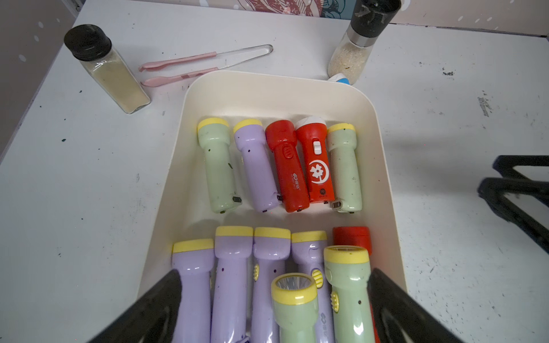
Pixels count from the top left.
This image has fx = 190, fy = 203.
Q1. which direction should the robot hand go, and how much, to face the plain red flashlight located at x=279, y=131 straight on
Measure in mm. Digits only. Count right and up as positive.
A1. [8, 8]

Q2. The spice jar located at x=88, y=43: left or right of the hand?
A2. left

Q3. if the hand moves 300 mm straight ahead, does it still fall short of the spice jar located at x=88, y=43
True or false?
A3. false

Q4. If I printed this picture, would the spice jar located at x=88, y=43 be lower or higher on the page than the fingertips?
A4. higher

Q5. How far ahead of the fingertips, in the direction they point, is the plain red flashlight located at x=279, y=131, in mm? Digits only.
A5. 202

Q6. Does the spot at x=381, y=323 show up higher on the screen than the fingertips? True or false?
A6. false

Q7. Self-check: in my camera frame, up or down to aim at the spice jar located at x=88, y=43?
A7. up

